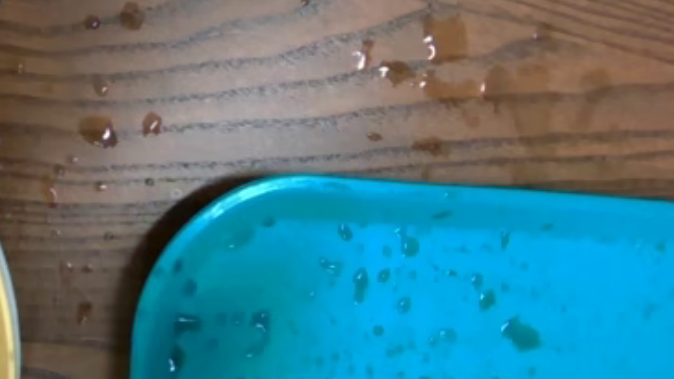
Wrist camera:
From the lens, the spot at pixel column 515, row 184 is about 23 centimeters away.
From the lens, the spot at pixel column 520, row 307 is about 23 centimeters away.
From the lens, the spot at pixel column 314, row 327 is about 20 centimeters away.
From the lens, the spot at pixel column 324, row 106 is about 20 centimeters away.
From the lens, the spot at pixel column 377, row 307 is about 20 centimeters away.
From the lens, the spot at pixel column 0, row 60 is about 16 centimeters away.
